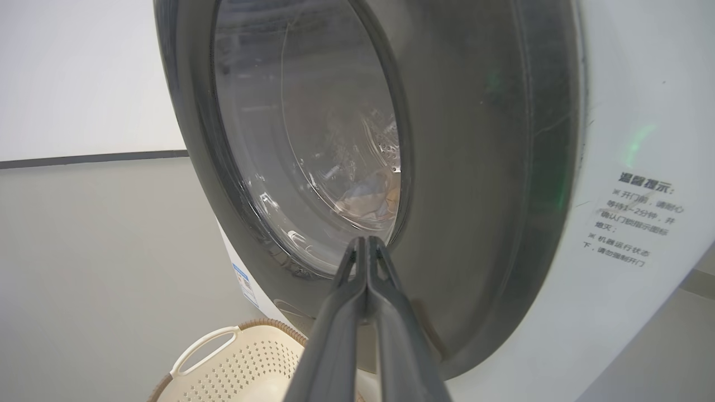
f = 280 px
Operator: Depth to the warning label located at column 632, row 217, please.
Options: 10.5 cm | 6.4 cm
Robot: 10.5 cm
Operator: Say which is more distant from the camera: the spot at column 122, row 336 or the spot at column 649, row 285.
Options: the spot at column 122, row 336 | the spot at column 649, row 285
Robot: the spot at column 122, row 336
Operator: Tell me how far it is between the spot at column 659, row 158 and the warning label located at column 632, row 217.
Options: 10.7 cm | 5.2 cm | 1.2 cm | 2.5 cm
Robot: 2.5 cm
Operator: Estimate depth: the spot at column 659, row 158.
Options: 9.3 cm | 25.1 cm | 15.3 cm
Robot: 9.3 cm
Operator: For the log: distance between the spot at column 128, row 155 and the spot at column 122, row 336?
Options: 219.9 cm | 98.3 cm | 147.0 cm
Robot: 98.3 cm
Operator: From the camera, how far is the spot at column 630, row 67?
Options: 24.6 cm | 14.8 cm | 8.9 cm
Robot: 8.9 cm
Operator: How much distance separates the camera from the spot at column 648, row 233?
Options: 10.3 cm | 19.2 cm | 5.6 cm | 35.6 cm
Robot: 10.3 cm
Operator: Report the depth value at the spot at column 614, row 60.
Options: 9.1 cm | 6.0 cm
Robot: 9.1 cm
